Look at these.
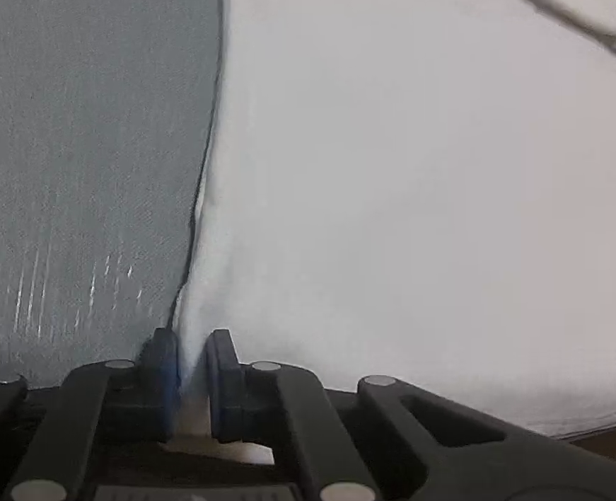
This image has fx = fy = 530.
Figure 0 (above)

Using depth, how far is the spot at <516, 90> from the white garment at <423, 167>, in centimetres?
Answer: The direct distance between the spot at <516, 90> and the white garment at <423, 167> works out to 12.8 cm.
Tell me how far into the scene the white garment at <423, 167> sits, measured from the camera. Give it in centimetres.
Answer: The white garment at <423, 167> lies at roughly 25.9 cm from the camera.
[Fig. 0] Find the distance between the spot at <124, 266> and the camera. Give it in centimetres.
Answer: From the lens, the spot at <124, 266> is about 17.7 cm away.
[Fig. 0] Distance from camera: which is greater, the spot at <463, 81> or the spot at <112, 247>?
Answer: Of the spot at <463, 81> and the spot at <112, 247>, the one farther from the camera is the spot at <463, 81>.
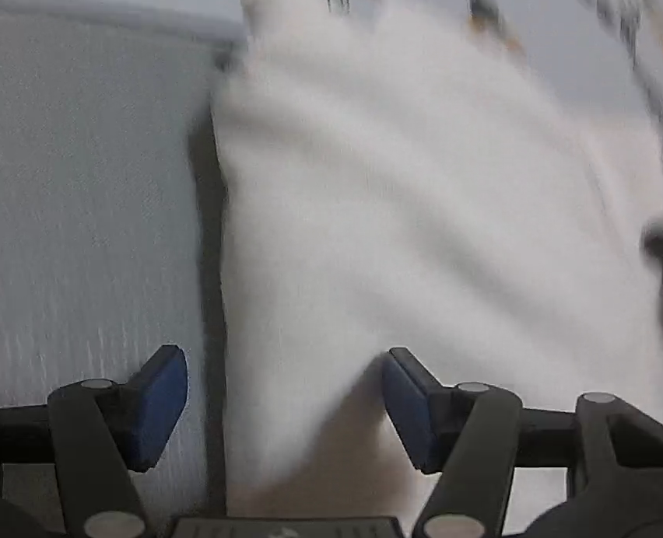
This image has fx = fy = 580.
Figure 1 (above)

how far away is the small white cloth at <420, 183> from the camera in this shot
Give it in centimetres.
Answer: From where the picture was taken, the small white cloth at <420, 183> is about 18.7 cm away.
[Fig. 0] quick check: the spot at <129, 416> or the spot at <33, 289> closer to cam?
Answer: Looking at the spot at <129, 416> and the spot at <33, 289>, the camera sits closer to the spot at <129, 416>.
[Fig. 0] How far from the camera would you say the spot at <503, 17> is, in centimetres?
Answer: The spot at <503, 17> has a depth from the camera of 35.4 cm.
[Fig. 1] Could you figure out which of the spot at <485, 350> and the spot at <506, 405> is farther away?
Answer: Of the spot at <485, 350> and the spot at <506, 405>, the camera is farther from the spot at <485, 350>.
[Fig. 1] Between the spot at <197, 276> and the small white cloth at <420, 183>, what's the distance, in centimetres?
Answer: As the crow flies, the spot at <197, 276> to the small white cloth at <420, 183> is 8.7 cm.
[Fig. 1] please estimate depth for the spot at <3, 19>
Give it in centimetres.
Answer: Relative to the camera, the spot at <3, 19> sits at a depth of 19.0 cm.
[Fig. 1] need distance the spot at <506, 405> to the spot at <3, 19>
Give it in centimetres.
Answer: Going straight from the spot at <506, 405> to the spot at <3, 19> covers 22.5 cm.
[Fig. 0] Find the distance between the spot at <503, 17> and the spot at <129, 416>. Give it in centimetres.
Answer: The spot at <503, 17> and the spot at <129, 416> are 38.1 cm apart.
